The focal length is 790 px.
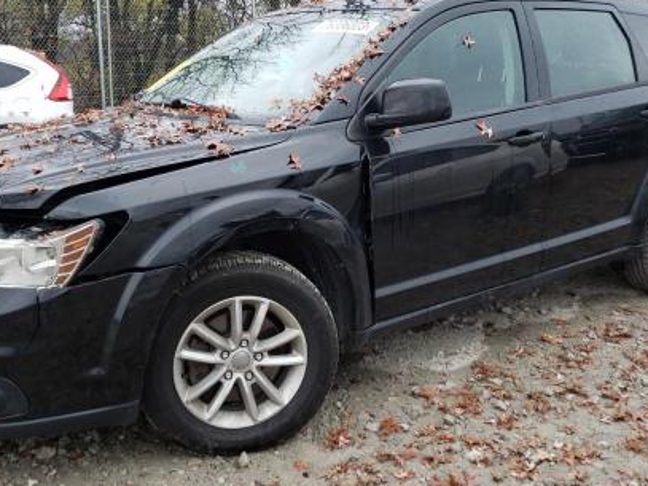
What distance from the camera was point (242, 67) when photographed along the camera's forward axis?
12.8ft

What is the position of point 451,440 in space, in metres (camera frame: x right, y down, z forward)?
(0.53, 0.82, 3.27)

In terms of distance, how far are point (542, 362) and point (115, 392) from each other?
225 centimetres

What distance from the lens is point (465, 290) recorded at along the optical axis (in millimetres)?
3732

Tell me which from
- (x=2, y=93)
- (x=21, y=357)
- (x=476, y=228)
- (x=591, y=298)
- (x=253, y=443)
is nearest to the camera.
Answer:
(x=21, y=357)

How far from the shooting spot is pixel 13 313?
2.55 meters

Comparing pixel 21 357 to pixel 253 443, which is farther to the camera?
pixel 253 443

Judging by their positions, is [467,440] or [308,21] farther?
[308,21]

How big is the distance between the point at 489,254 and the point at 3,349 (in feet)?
7.32

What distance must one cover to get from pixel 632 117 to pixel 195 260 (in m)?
2.78

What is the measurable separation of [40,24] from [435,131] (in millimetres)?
8706

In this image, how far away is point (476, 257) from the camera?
3734 millimetres

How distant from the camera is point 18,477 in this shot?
296 cm

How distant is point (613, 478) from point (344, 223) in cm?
142

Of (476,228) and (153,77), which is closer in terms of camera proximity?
(476,228)

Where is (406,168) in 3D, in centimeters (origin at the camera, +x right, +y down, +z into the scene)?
(35, -32, 337)

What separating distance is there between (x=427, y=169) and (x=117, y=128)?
135 cm

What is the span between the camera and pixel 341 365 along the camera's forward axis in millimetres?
3913

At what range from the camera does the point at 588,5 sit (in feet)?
14.5

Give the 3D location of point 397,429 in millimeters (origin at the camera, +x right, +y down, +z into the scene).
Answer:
(312, 794, 3351)

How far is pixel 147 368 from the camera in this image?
282cm

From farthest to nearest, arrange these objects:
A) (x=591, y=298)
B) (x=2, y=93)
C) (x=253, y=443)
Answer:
(x=2, y=93) > (x=591, y=298) > (x=253, y=443)

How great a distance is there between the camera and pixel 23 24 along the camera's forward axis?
1063cm
